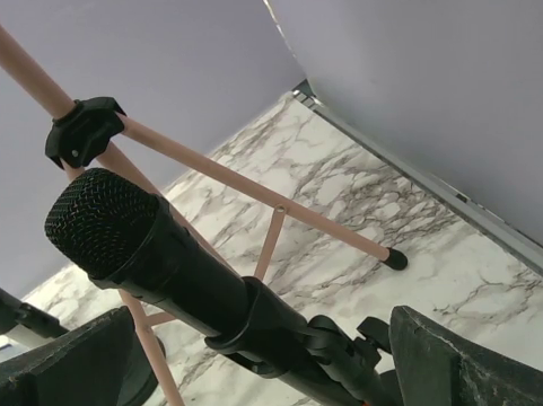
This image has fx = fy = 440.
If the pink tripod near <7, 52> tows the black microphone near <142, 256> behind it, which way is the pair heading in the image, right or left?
Left.

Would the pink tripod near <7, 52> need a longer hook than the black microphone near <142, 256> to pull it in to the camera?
Yes.

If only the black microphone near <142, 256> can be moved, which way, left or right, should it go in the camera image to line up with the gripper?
Right.

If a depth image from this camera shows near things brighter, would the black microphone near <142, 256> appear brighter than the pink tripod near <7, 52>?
Yes.

